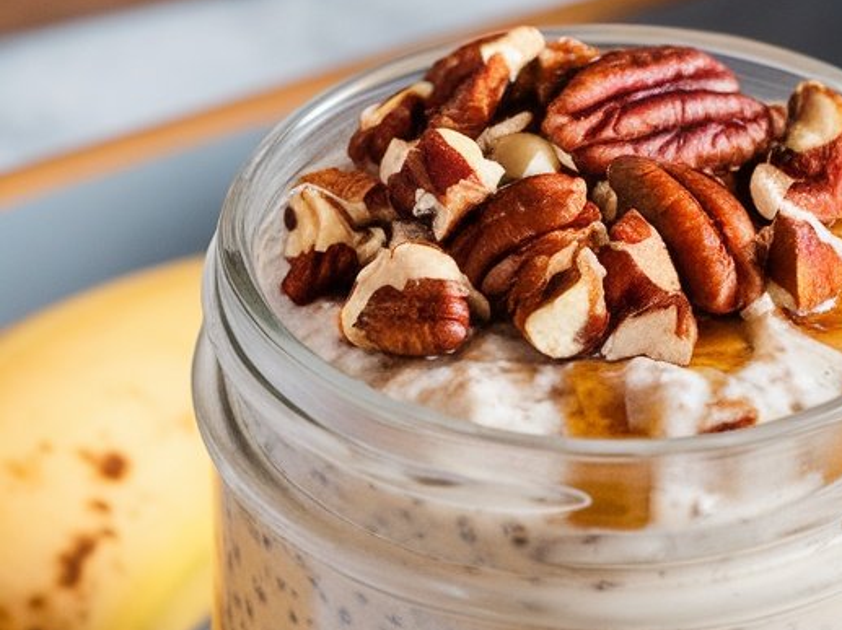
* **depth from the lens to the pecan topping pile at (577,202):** 38.8 centimeters
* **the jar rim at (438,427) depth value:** 36.4 centimeters
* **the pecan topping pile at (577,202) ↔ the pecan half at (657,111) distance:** 2.0 centimeters
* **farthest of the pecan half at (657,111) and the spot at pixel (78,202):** the spot at pixel (78,202)
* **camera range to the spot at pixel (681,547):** 36.7 centimeters
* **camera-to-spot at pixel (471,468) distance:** 36.6 centimeters
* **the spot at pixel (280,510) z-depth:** 38.4 centimeters
